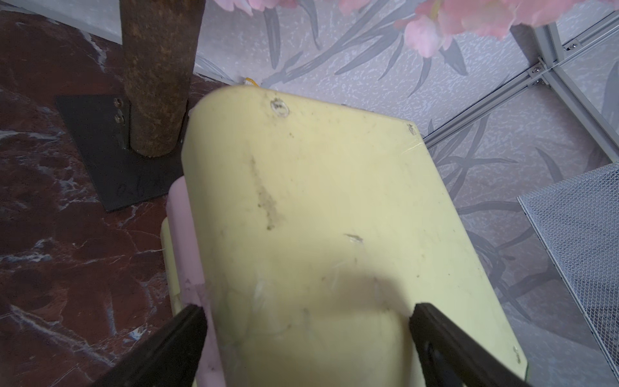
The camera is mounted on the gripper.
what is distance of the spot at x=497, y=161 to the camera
Somewhere near 63.1 centimetres.
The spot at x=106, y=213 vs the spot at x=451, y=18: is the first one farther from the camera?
Yes
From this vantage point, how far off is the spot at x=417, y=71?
Depth: 52.2 centimetres.
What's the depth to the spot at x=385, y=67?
I'd estimate 49.3 centimetres.
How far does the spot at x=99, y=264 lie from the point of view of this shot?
21.4 centimetres, roughly.
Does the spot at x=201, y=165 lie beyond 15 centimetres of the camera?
No
